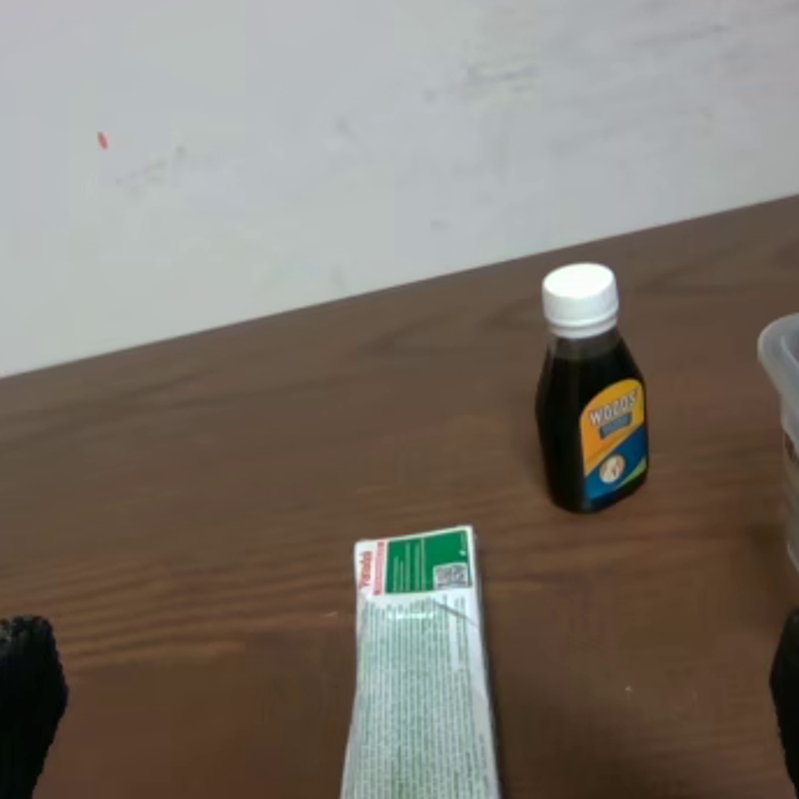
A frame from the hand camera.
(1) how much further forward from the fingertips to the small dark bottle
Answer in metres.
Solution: 0.212
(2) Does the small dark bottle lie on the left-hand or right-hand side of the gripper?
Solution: right
